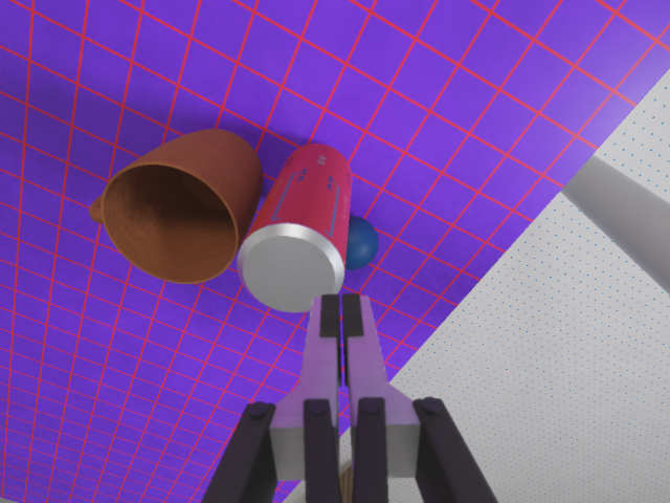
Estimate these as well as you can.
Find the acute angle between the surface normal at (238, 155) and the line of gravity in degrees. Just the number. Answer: 85
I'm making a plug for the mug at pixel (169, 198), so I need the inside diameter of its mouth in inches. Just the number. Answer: 3.0
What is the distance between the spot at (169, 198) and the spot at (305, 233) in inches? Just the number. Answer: 6.4
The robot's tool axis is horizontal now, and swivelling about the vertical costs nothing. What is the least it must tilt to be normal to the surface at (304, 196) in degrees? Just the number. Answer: 0
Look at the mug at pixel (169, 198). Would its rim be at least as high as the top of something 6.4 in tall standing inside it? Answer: no
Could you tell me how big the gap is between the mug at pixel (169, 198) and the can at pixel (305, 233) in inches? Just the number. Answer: 0.4
